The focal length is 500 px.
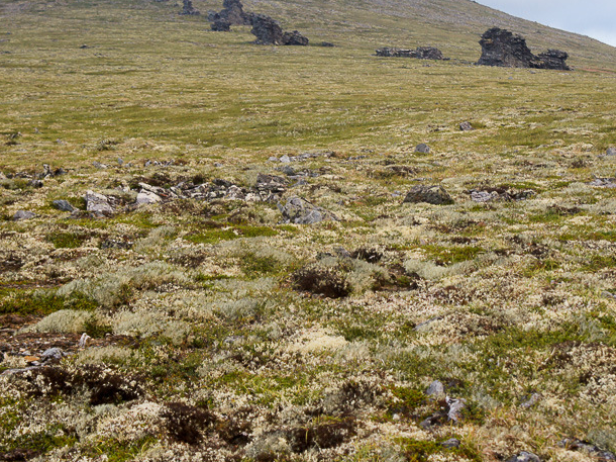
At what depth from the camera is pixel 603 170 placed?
103 ft

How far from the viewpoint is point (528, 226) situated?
20.9 metres

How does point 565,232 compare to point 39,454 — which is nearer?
point 39,454

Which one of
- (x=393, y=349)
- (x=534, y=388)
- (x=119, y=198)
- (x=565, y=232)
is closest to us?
(x=534, y=388)

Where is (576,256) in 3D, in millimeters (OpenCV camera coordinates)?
(8995, 792, 16721)

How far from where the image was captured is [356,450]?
8306mm

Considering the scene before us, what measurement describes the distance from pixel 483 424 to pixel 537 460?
107 centimetres

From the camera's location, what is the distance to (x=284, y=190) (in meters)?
29.8

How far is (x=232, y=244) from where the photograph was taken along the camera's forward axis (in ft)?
64.7

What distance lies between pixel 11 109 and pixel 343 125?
1891 inches

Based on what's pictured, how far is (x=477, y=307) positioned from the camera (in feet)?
44.1

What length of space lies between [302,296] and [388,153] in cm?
3005

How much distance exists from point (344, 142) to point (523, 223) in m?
28.9

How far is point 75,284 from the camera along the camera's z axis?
1506cm

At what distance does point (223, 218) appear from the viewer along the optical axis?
23845 mm

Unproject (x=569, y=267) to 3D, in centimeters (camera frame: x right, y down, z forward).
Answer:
(824, 109, 1576)

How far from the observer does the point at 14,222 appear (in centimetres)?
2171

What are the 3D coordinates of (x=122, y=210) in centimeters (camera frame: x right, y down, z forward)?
(-919, -108, 2471)

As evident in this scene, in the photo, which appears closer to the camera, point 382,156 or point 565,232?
point 565,232

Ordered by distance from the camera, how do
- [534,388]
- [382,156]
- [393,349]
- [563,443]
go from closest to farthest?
[563,443]
[534,388]
[393,349]
[382,156]

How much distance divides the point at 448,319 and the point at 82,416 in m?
8.44

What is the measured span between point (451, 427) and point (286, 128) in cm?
4926

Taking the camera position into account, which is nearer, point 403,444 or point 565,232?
point 403,444
